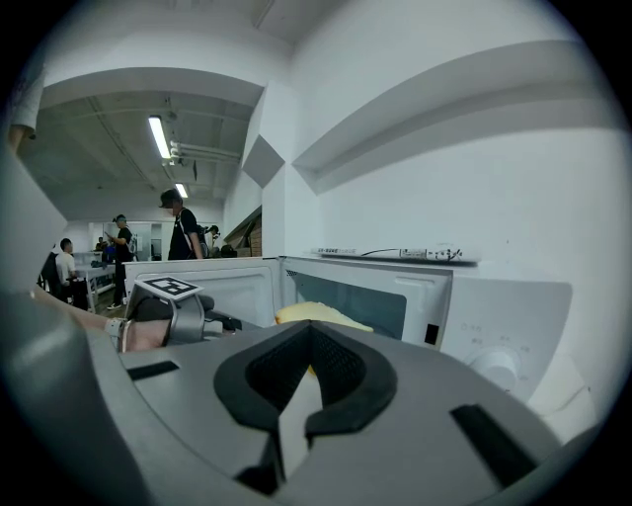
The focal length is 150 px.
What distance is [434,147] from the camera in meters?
0.338

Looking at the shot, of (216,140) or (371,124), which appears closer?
(371,124)

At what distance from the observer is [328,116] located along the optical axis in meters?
0.481

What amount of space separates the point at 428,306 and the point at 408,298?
22mm

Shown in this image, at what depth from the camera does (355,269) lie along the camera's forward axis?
195 millimetres

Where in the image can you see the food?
[321,317]

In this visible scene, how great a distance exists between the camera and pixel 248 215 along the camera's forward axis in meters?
1.692

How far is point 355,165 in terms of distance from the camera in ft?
1.961

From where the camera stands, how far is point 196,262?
0.850ft

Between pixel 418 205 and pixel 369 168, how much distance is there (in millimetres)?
252

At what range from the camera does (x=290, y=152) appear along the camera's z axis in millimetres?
725

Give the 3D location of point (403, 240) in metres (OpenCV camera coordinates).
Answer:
(0.291, -0.032, 0.455)

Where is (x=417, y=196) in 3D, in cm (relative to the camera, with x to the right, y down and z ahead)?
(32.2, -17.2, 40.7)

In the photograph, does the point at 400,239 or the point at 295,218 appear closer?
the point at 400,239

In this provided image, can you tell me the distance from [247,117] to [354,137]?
259.2 cm

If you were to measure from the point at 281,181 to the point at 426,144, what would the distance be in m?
0.671

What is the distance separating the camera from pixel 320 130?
20.64 inches

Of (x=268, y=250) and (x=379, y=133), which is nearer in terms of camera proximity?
(x=379, y=133)
